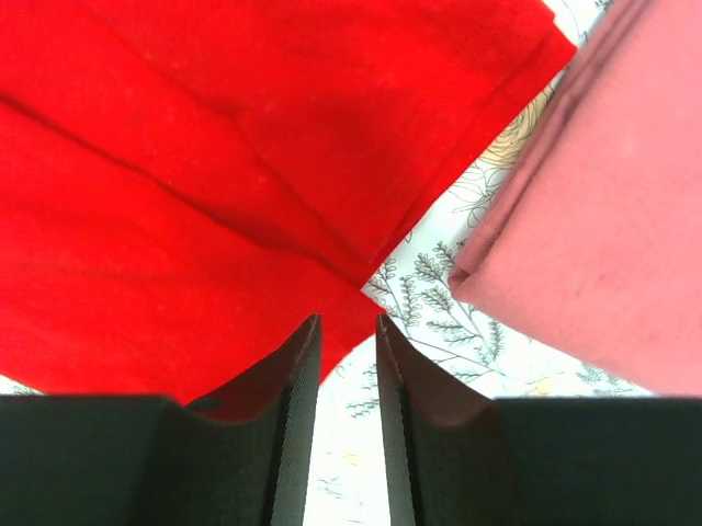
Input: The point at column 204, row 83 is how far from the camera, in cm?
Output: 15.3 centimeters
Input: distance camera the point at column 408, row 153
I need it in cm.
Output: 16.6 centimeters
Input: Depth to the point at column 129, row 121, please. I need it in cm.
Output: 16.0 centimeters
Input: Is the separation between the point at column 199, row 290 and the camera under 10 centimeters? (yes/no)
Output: no
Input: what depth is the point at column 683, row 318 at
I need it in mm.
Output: 179 millimeters
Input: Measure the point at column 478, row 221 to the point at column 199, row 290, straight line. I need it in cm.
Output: 12.5 centimeters
